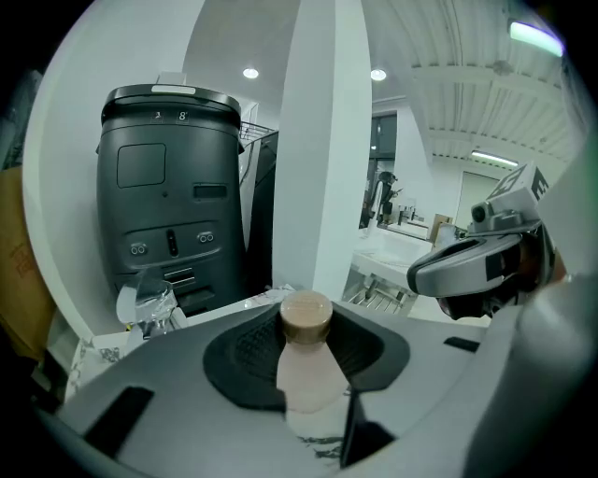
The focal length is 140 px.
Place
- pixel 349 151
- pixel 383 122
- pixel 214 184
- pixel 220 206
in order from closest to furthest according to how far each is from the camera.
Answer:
pixel 349 151, pixel 214 184, pixel 220 206, pixel 383 122

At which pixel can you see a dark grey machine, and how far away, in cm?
[172, 206], 35.2 cm

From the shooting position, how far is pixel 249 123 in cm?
385.4

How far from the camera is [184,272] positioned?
0.42 m

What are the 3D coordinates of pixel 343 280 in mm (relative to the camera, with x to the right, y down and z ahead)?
(172, 175, 535)

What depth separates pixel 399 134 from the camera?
3725mm

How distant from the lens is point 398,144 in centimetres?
384.7

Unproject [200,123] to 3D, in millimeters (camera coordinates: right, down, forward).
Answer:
(-327, -372, 329)

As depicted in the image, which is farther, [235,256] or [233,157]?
[235,256]

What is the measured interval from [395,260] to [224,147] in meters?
0.87

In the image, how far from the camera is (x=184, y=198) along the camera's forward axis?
37.3 centimetres

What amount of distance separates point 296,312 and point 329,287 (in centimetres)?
42.4

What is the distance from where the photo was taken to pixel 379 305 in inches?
39.11

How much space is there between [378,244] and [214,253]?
0.85 m

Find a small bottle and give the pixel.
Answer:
(306, 368)

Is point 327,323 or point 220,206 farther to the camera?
point 220,206

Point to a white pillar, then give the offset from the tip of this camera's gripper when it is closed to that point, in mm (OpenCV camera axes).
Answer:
(322, 141), offset (47, -285, 191)

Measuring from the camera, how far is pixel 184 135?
1.017 feet

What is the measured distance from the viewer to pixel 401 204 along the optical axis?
159.68 inches

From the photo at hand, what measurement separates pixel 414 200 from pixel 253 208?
17.132ft
